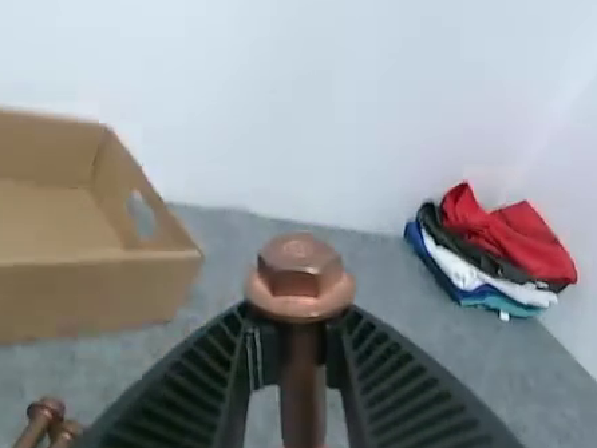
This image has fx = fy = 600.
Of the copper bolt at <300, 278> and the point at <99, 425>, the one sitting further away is the copper bolt at <300, 278>.
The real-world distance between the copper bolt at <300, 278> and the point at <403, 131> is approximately 60.4 cm.
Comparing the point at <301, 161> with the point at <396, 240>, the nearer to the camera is the point at <301, 161>.
